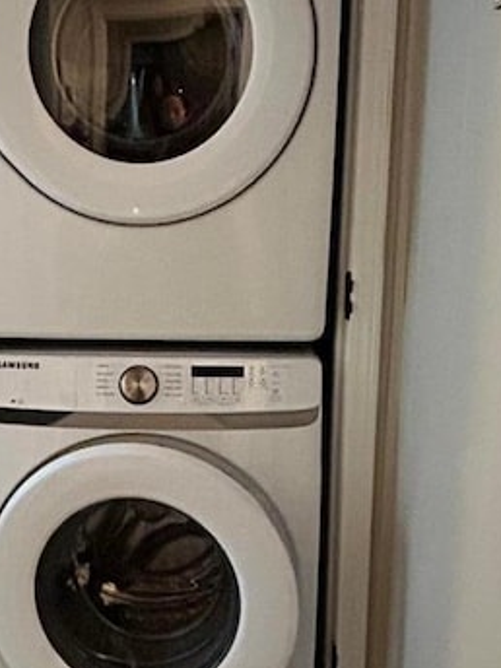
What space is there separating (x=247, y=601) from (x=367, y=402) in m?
0.40

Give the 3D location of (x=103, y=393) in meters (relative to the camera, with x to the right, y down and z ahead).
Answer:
(-0.26, 0.10, 1.72)

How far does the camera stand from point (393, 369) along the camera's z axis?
175cm

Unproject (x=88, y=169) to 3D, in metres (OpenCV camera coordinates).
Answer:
(-0.27, -0.27, 1.64)

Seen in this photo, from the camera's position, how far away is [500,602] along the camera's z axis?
3.86ft

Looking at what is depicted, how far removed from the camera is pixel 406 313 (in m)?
1.68

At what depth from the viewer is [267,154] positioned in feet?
5.40

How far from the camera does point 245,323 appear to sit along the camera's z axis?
174 centimetres

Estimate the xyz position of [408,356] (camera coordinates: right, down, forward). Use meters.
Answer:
(0.26, 0.04, 1.66)

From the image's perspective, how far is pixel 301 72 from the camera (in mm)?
1629

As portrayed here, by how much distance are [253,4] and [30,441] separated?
83 centimetres

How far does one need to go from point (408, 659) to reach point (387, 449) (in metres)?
0.35

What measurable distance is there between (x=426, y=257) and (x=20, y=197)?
2.22 ft

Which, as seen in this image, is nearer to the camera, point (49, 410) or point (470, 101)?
point (470, 101)

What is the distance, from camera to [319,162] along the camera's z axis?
1.68 metres

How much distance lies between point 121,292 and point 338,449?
48cm

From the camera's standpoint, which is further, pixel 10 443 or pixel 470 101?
pixel 10 443

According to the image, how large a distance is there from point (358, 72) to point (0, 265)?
688mm

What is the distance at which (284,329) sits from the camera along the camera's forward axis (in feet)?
5.72

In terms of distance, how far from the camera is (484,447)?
124 cm
